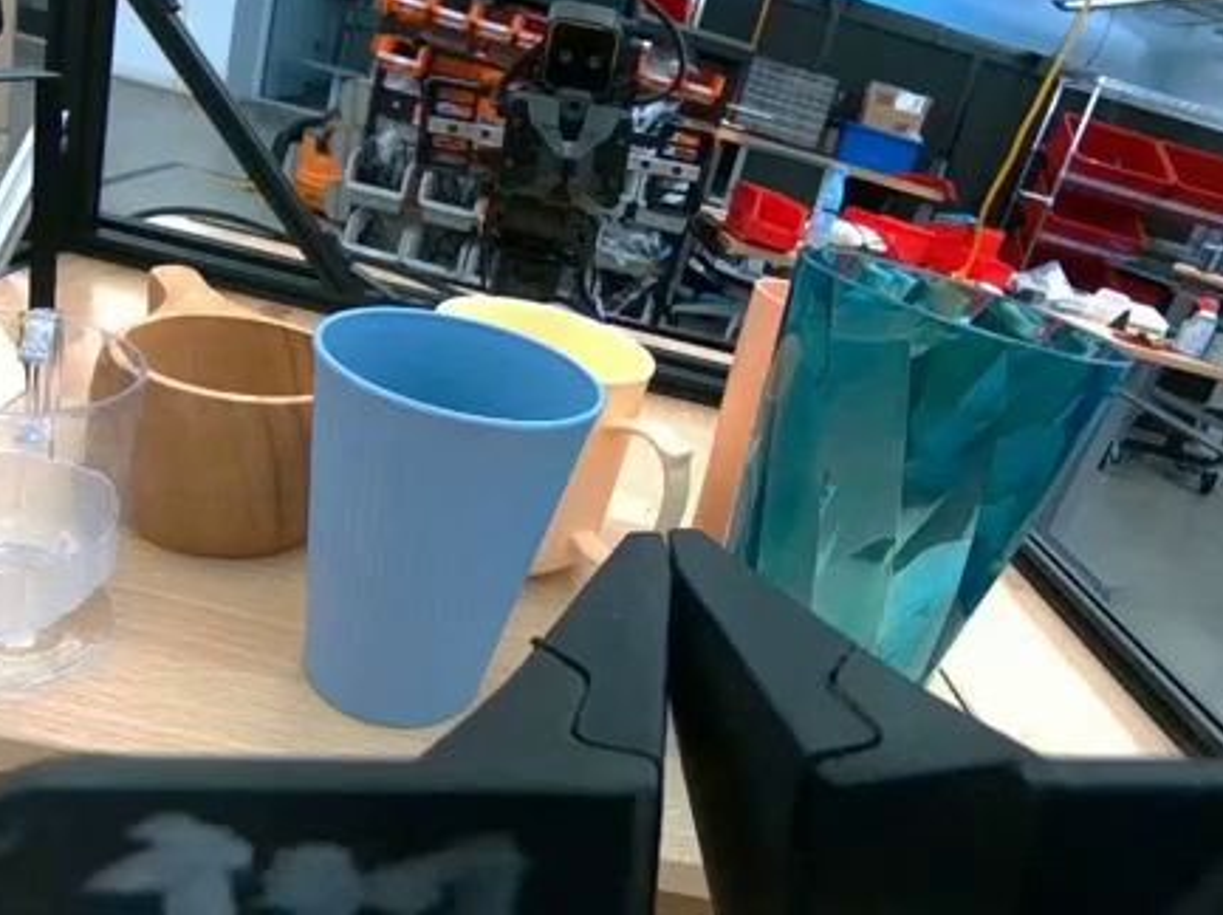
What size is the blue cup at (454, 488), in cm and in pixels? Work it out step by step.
Actual size: about 12.2 cm
Edge pixels: (448, 717), (460, 319)
Size in pixels = sqrt((460 - 448)^2 + (717 - 319)^2) = 398 px
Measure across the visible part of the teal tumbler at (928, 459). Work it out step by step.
Actual size: about 7.6 cm
Edge pixels: (774, 363), (1028, 521)
Size in pixels = sqrt((1028 - 774)^2 + (521 - 363)^2) = 299 px
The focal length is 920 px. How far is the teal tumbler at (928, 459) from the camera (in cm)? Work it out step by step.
Distance from the camera = focal length * actual size / size in pixels = 920 * 7.6 / 299 = 23.4 cm
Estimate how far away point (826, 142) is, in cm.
372.7
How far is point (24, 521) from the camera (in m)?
0.231
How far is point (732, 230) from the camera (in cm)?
233.4
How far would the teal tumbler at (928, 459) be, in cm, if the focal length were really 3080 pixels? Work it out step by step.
Distance from the camera = focal length * actual size / size in pixels = 3080 * 7.6 / 299 = 78.3 cm
